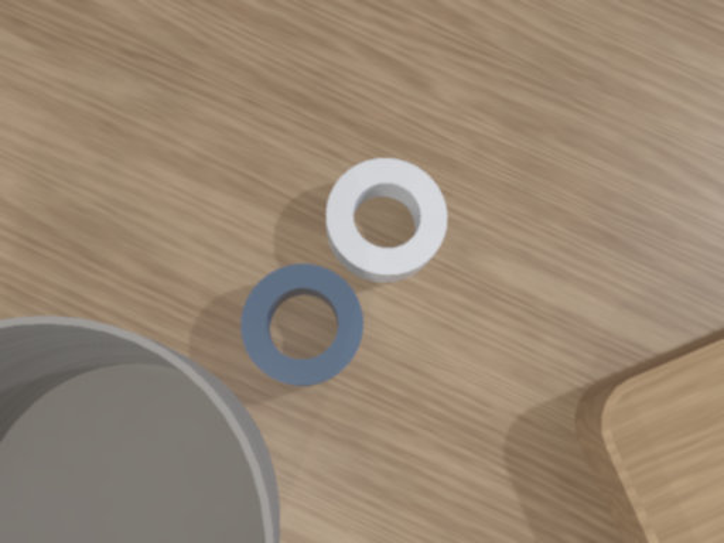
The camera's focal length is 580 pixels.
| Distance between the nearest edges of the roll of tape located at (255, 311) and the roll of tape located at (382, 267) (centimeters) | 0.8 |
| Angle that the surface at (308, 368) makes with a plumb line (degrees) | 90 |
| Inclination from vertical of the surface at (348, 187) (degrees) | 90 |
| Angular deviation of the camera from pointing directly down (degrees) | 13 |
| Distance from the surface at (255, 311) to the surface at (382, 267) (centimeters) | 6.1 |
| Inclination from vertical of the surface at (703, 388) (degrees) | 90 |
